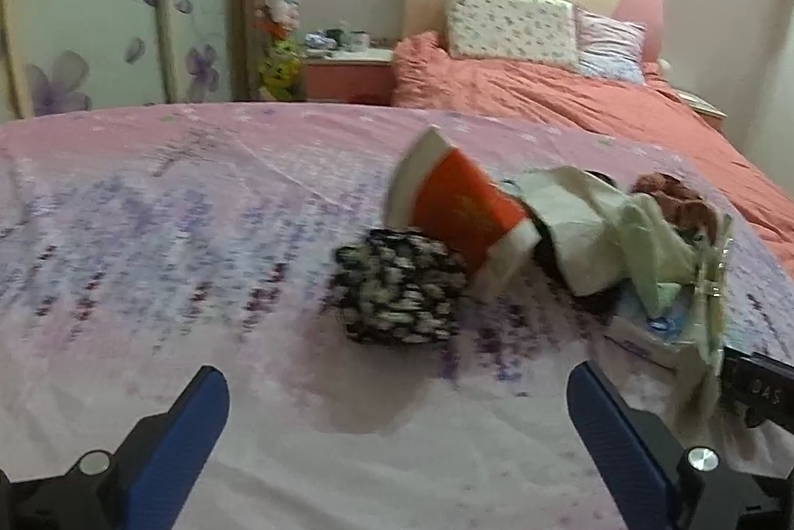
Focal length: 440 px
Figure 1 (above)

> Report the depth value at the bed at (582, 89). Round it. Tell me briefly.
The depth of the bed at (582, 89) is 166 centimeters.
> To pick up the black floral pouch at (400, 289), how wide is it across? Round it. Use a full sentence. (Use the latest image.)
The estimated width of the black floral pouch at (400, 289) is 7 centimeters.
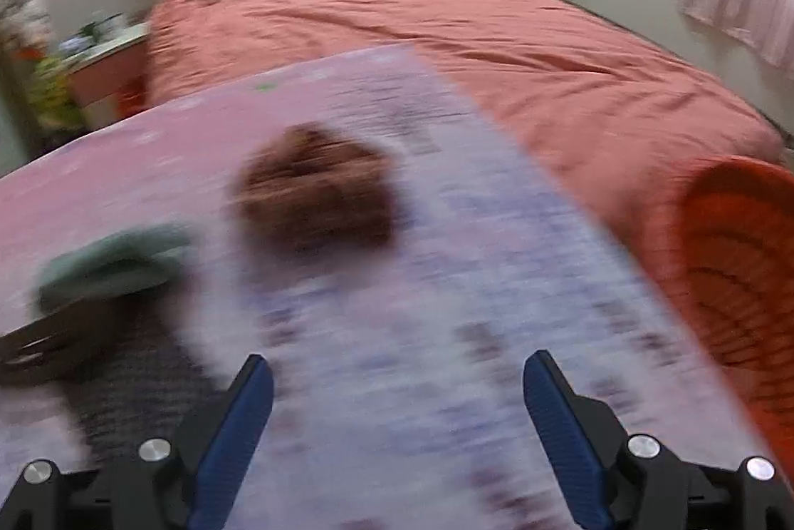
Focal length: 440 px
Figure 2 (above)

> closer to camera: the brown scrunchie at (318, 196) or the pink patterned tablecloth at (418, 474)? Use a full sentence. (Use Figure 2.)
Looking at the brown scrunchie at (318, 196) and the pink patterned tablecloth at (418, 474), the camera sits closer to the pink patterned tablecloth.
